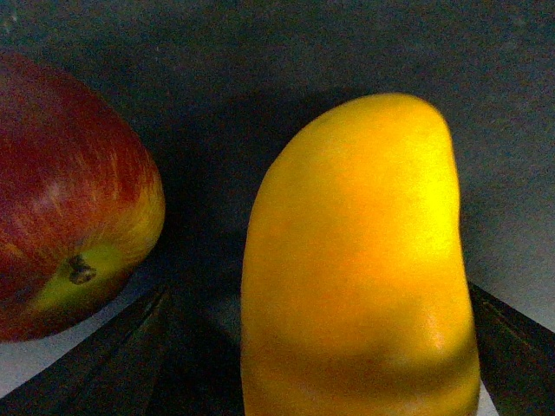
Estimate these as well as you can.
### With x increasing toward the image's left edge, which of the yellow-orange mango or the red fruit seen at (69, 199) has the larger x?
The red fruit.

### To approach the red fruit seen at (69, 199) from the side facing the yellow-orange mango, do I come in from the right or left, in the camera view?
Right.

